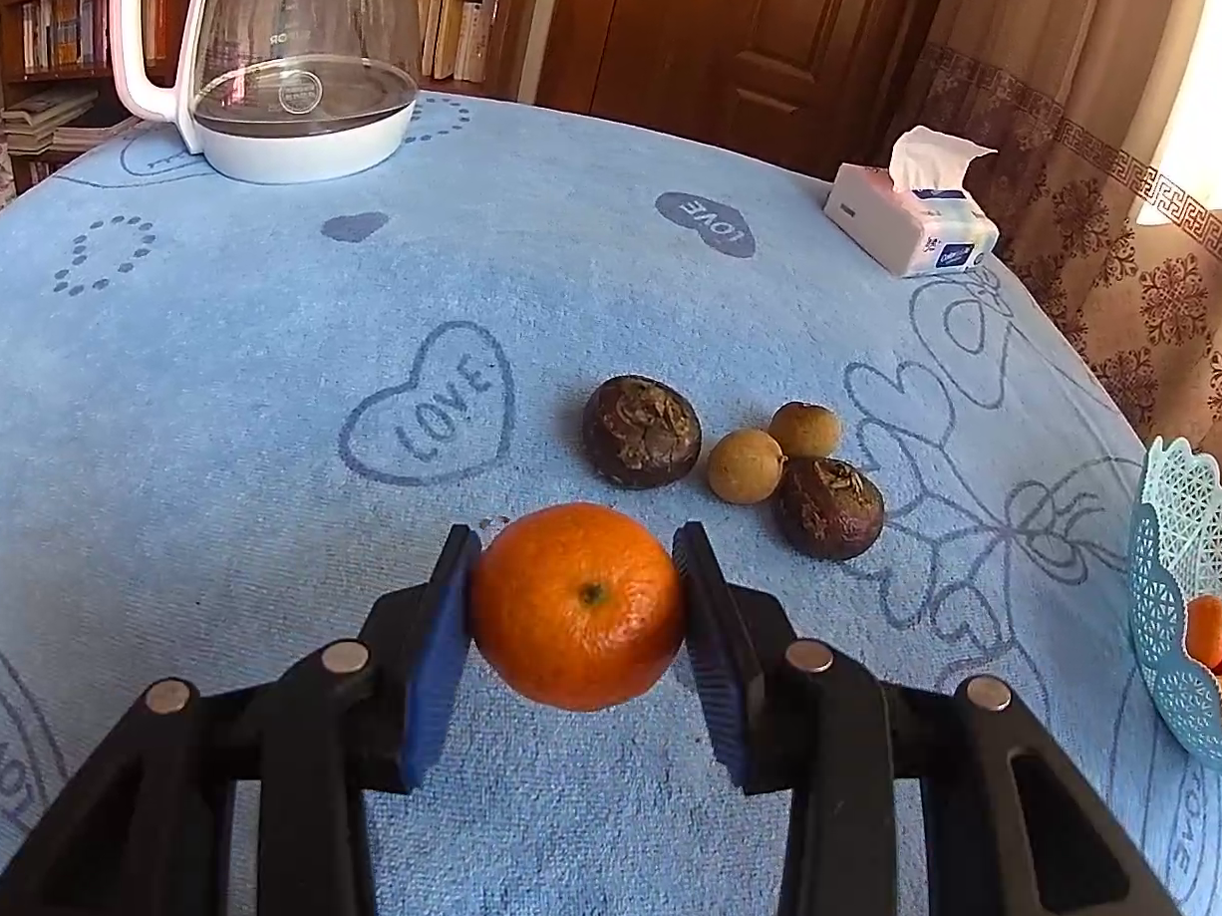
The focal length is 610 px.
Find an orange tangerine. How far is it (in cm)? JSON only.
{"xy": [579, 608], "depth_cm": 9.4}
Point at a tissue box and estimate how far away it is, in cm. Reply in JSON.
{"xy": [913, 219], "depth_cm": 36.5}
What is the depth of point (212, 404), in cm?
18.6
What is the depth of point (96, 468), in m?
0.154
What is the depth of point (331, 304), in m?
0.238
